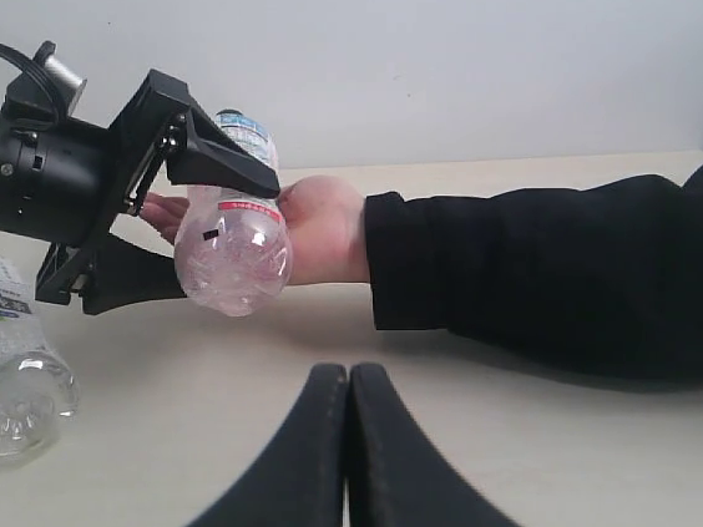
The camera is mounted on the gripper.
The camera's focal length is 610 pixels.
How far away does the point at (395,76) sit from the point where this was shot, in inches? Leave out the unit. 25.3
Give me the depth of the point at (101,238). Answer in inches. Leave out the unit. 12.0
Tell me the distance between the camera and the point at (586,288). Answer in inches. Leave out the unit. 13.8
